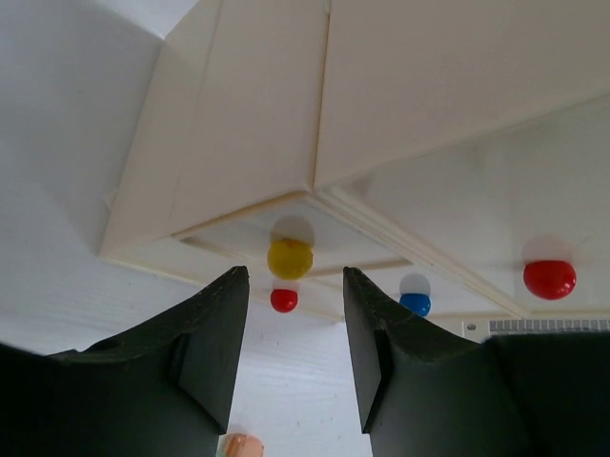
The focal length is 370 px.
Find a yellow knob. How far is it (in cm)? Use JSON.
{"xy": [289, 256], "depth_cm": 14.9}
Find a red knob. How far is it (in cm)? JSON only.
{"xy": [549, 280], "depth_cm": 15.2}
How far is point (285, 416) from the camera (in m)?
0.29
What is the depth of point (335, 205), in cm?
11.4
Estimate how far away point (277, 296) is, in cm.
25.3
